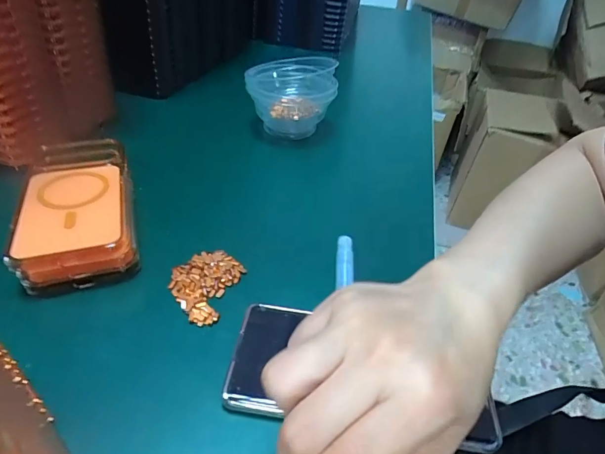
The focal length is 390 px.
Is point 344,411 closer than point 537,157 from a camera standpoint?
Yes

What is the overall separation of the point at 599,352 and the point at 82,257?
58.38 inches

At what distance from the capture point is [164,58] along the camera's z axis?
1.761ft

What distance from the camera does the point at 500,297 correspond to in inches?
8.36

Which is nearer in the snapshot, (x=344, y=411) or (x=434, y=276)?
(x=344, y=411)

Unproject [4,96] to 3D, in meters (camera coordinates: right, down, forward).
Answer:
(-0.270, -0.118, 0.356)

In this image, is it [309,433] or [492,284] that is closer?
[309,433]

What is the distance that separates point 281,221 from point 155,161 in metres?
0.213

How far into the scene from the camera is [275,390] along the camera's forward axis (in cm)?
16.1

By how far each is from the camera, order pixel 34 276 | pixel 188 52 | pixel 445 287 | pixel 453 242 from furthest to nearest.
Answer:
pixel 453 242 → pixel 188 52 → pixel 34 276 → pixel 445 287

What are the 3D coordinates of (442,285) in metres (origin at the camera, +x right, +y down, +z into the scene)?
(0.076, 0.032, 0.213)

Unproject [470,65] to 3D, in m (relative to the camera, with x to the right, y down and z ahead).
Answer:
(1.104, -1.059, 2.578)

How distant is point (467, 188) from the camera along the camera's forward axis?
5.301 feet

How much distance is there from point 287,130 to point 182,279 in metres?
0.258

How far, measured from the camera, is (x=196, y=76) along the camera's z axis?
59.5 cm

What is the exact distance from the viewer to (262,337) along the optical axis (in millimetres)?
261

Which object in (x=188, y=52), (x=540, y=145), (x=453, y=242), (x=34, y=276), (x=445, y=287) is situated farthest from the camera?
(x=453, y=242)

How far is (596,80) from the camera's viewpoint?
224.4cm

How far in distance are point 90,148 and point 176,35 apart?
24.1cm

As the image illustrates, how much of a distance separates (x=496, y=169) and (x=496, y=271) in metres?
1.527

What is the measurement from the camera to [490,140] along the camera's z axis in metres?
1.490

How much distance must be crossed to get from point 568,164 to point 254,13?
443 millimetres

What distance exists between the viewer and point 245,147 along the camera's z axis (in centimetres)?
53.2
